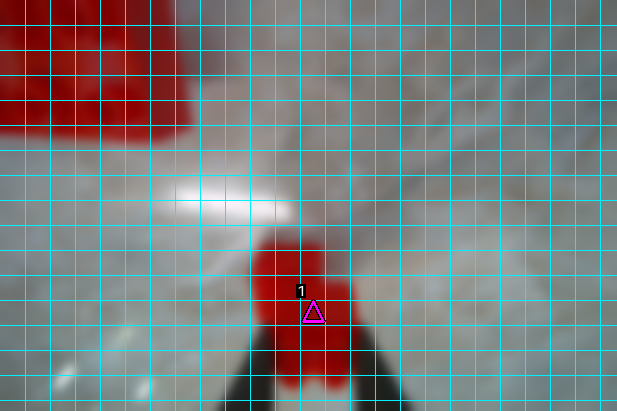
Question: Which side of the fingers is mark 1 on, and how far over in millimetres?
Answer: Left: 3 millimeters.

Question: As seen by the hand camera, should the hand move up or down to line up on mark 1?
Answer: Up.

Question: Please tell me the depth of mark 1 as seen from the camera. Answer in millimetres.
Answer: 85 millimeters.

